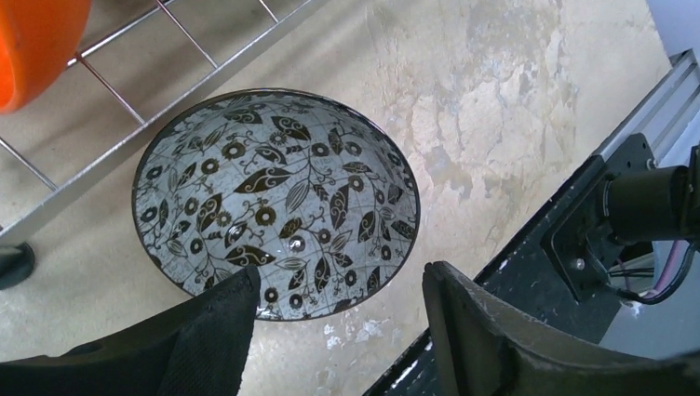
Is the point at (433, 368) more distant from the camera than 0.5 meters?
no
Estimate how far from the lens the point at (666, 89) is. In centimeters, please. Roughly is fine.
Close to 46 centimeters.
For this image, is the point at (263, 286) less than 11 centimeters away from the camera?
no
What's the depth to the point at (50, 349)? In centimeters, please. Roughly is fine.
About 17 centimeters.
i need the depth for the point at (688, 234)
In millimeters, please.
Somewhere near 283 millimeters.
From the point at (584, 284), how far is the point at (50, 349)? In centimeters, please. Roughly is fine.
Best guess: 37 centimeters.
